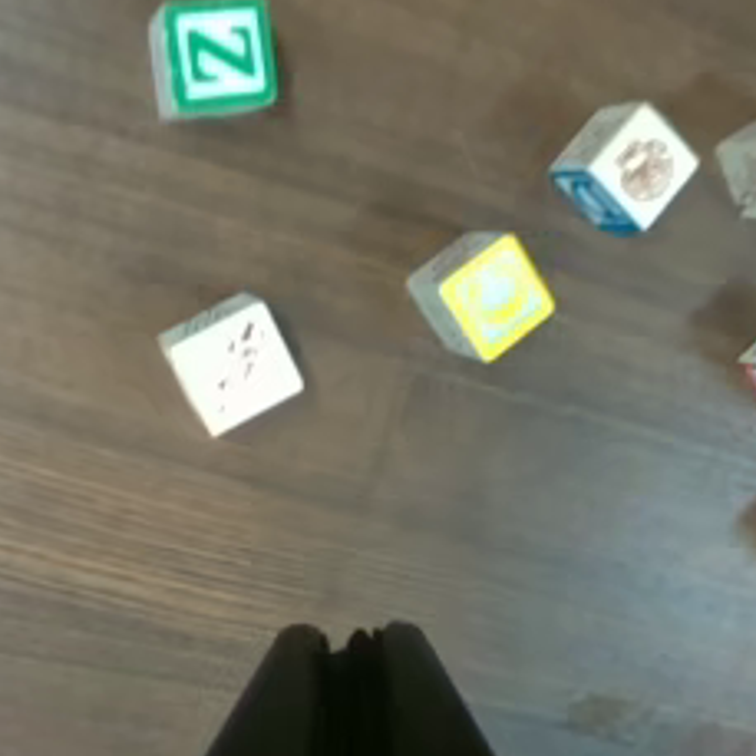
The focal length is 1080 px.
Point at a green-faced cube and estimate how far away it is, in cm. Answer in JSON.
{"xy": [212, 37], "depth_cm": 29.8}
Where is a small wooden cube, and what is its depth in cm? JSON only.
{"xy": [625, 166], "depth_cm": 34.0}
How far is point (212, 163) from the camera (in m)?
0.331
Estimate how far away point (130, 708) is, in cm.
33.6
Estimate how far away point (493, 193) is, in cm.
35.9
